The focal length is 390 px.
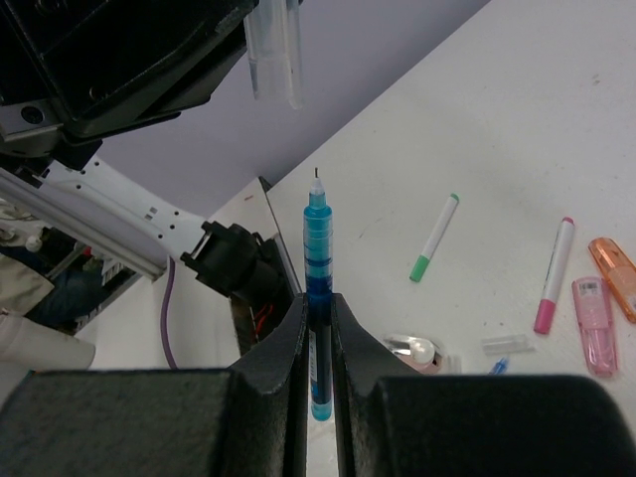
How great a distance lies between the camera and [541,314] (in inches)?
13.97

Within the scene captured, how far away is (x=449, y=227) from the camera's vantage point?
47.4cm

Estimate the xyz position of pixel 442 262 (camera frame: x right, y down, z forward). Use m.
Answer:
(0.136, 0.021, 0.454)

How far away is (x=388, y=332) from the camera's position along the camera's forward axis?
0.446 metres

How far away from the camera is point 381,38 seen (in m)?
0.697

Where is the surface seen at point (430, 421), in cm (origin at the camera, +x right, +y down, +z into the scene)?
(0.9, 1.4, 3.2)

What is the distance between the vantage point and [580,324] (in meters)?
0.330

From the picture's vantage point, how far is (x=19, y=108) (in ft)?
0.409

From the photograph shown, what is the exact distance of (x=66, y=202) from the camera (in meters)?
0.689

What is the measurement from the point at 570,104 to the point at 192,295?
2.132ft

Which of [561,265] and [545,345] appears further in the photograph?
[561,265]

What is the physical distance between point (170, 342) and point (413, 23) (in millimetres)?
713

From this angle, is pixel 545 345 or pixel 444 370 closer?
pixel 545 345

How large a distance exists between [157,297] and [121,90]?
2.431 ft

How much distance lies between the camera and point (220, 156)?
2.446ft

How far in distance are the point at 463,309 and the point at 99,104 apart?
1.237 ft

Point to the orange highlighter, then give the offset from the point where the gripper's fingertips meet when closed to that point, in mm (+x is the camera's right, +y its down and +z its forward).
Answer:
(619, 273), offset (254, 7, 183)

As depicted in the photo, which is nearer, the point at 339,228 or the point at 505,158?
the point at 505,158

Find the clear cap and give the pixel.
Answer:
(273, 50)

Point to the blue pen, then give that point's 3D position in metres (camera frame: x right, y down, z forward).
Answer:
(318, 249), at (-0.002, 0.002, 0.125)
